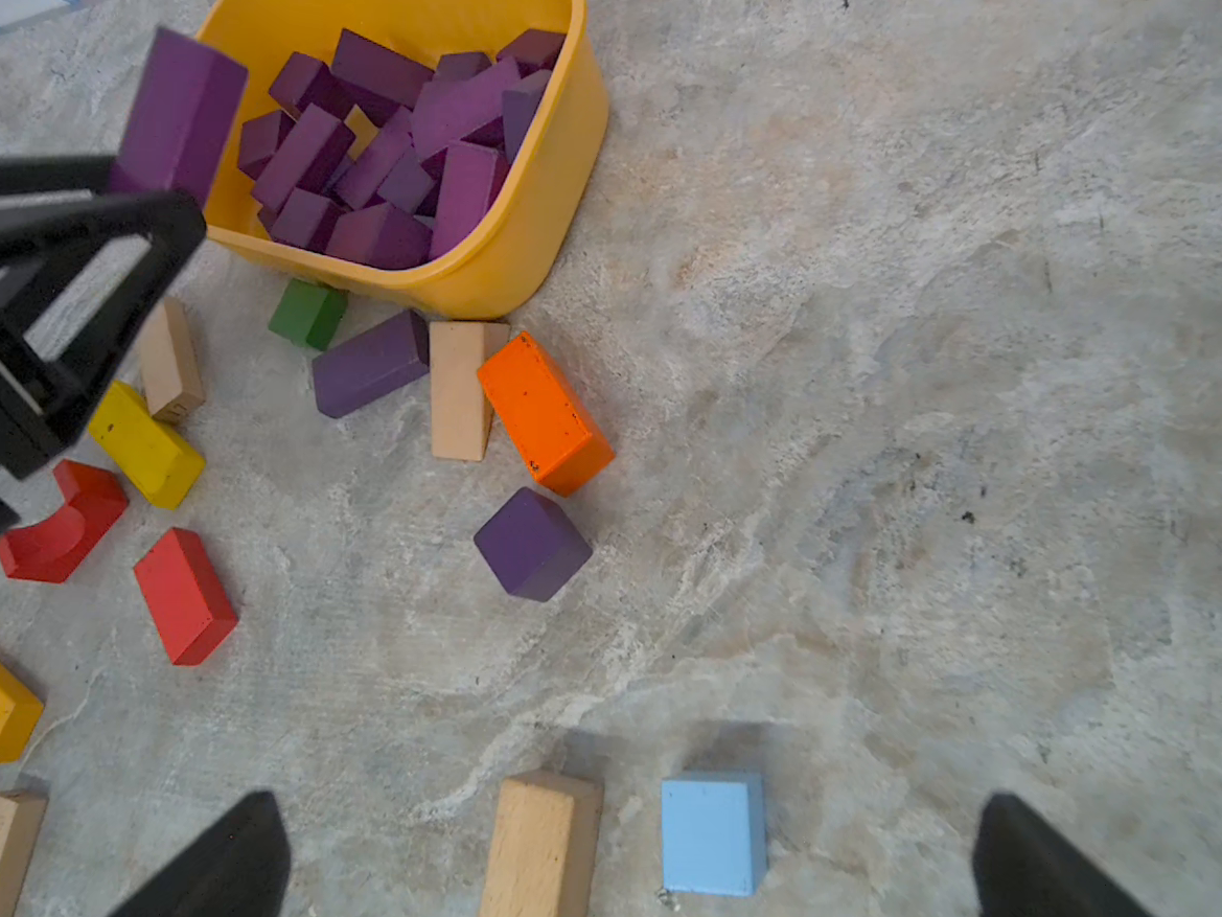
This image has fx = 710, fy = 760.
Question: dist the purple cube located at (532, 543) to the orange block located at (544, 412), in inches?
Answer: I get 2.1 inches.

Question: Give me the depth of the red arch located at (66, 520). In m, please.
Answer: It's roughly 0.410 meters from the lens.

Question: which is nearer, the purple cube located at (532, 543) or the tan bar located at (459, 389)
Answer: The purple cube is closest.

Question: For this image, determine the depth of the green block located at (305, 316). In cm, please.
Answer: That's 39.2 centimeters.

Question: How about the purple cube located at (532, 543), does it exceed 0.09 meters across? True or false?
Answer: false

